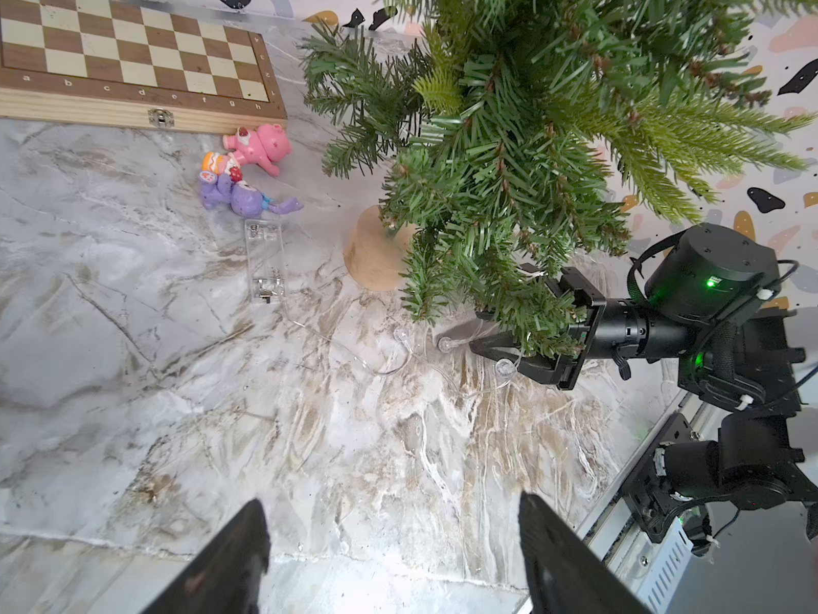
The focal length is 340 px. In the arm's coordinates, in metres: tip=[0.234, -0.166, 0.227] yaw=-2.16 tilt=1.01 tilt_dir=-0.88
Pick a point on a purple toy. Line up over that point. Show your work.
Purple toy: at (223, 190)
Spot straight below the gripper: (281, 511)
Error right in the image ≈ -0.093 m
Error up in the image ≈ 0.248 m
Image right, in the arm's axes = (cos(yaw), sin(yaw)) = (cos(-2.16), sin(-2.16)) = (-0.556, -0.831)
Image up, in the arm's axes = (-sin(yaw), cos(yaw)) = (0.831, -0.556)
Move = error right · image right + error up · image up = -0.093 · (-0.556, -0.831) + 0.248 · (0.831, -0.556) = (0.258, -0.061) m
Target = tip + move = (0.234, -0.166) + (0.258, -0.061) = (0.492, -0.227) m
Length of the move = √(0.258² + (-0.061)²) = 0.265 m
Lined up before moving (within 0.02 m)? 0.265 ≥ 0.02, so no
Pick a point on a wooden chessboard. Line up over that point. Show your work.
Wooden chessboard: at (107, 62)
Spot straight below the gripper: (281, 511)
Error right in the image ≈ -0.208 m
Error up in the image ≈ 0.336 m
Image right, in the arm's axes = (cos(yaw), sin(yaw)) = (cos(-2.16), sin(-2.16)) = (-0.556, -0.831)
Image up, in the arm's axes = (-sin(yaw), cos(yaw)) = (0.831, -0.556)
Move = error right · image right + error up · image up = -0.208 · (-0.556, -0.831) + 0.336 · (0.831, -0.556) = (0.395, -0.014) m
Target = tip + move = (0.234, -0.166) + (0.395, -0.014) = (0.629, -0.180) m
Length of the move = √(0.395² + (-0.014)²) = 0.395 m
Lined up before moving (within 0.02 m)? 0.395 ≥ 0.02, so no
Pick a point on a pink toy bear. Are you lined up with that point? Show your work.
Pink toy bear: at (260, 148)
Spot straight below the gripper: (281, 511)
Error right in the image ≈ -0.072 m
Error up in the image ≈ 0.316 m
Image right, in the arm's axes = (cos(yaw), sin(yaw)) = (cos(-2.16), sin(-2.16)) = (-0.556, -0.831)
Image up, in the arm's axes = (-sin(yaw), cos(yaw)) = (0.831, -0.556)
Move = error right · image right + error up · image up = -0.072 · (-0.556, -0.831) + 0.316 · (0.831, -0.556) = (0.303, -0.116) m
Target = tip + move = (0.234, -0.166) + (0.303, -0.116) = (0.537, -0.282) m
Length of the move = √(0.303² + (-0.116)²) = 0.324 m
Lined up (within 0.02 m)? 0.324 ≥ 0.02, so no
